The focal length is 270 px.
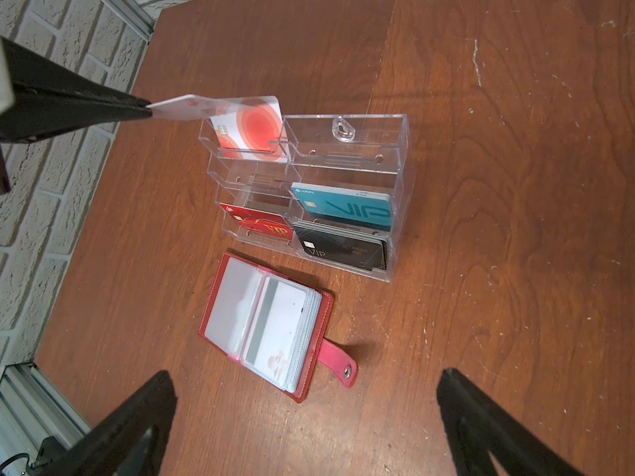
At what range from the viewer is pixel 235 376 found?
30.6cm

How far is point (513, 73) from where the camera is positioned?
25.7 centimetres

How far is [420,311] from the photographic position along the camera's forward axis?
9.75 inches

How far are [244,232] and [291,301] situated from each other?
115 millimetres

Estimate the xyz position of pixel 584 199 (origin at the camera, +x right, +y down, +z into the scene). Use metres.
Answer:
(0.209, -0.028, 0.219)

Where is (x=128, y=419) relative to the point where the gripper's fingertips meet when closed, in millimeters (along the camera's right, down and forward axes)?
(-44, -4, -26)

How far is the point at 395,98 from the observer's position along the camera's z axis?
29.9cm

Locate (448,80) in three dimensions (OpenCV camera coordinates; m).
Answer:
(0.135, -0.153, 0.280)

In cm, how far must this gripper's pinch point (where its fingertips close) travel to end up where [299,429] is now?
21.5

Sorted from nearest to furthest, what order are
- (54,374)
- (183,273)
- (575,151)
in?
(575,151), (183,273), (54,374)

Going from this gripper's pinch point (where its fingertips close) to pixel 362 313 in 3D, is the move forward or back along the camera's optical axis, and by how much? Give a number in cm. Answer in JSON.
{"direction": "forward", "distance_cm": 17.1}

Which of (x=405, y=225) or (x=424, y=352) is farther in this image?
(x=405, y=225)

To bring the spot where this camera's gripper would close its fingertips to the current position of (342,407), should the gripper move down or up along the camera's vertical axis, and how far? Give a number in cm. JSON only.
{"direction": "down", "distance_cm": 10.2}

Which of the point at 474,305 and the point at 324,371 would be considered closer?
the point at 474,305

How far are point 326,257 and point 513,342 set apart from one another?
16.7 cm

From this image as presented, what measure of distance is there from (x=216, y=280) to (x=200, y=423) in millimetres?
155

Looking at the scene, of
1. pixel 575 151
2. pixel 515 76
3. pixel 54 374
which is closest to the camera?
pixel 575 151

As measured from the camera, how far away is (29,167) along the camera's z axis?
1.565 ft

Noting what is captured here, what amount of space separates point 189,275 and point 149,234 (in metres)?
0.120

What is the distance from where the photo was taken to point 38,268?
20.38 inches

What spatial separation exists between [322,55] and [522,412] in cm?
40.5

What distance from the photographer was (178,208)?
1.327 feet

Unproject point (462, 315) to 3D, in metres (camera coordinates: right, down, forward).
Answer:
(0.122, 0.062, 0.234)

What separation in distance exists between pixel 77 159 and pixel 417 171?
2.207 feet

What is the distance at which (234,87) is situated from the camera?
410 millimetres

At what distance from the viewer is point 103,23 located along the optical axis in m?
0.539
